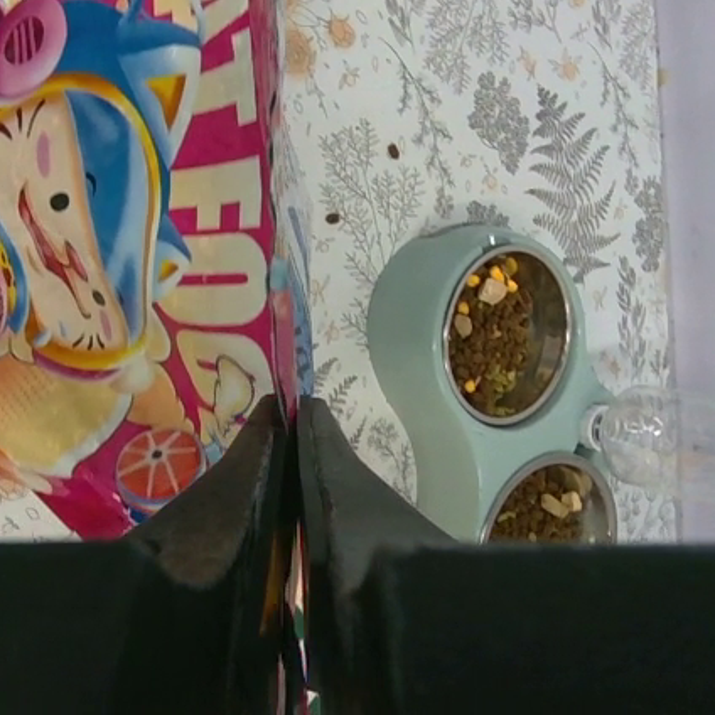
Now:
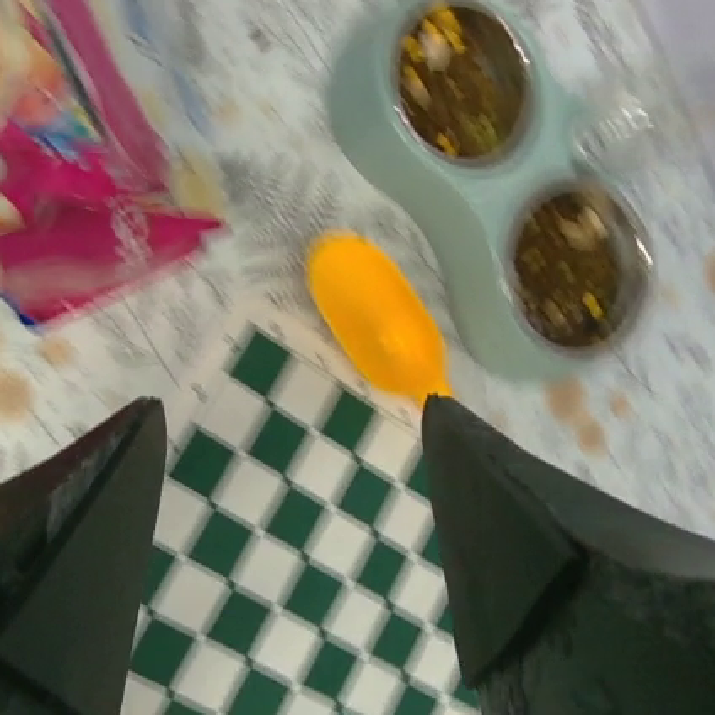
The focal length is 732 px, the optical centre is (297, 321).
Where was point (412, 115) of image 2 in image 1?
[452, 350]
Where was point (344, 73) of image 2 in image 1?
[402, 283]
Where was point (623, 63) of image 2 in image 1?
[640, 345]
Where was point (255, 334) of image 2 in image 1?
hidden
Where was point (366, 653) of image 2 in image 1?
out of view
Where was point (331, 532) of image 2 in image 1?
out of view
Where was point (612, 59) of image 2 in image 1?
[633, 339]
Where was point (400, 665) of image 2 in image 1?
out of view
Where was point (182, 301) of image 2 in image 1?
hidden
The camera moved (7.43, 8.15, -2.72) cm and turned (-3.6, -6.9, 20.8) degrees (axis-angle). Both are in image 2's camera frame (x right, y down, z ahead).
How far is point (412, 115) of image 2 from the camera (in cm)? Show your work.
Match in image 1: (452, 350)
Lens distortion: small
Without the rotation = (452, 350) rotated by (3.6, 6.9, -20.8) degrees = (537, 230)
Disparity in x = 537 - 412 = 125 px
Pixels from centre = 537 - 297 = 240 px
Depth = (focal length · move right - pixels from centre · move ahead) / disparity = (732 · 7.43 - 240 · (-2.72)) / 125 = (5438.76 - (-652.8)) / 125 = 6091.56 / 125 = 48.7 cm
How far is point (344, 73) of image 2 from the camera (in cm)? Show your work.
Match in image 1: (402, 283)
Lens distortion: small
Without the rotation = (402, 283) rotated by (3.6, 6.9, -20.8) degrees = (463, 184)
Disparity in x = 463 - 344 = 119 px
Pixels from centre = 463 - 297 = 166 px
Depth = (focal length · move right - pixels from centre · move ahead) / disparity = (732 · 7.43 - 166 · (-2.72)) / 119 = (5438.76 - (-451.52)) / 119 = 5890.28 / 119 = 49.5 cm
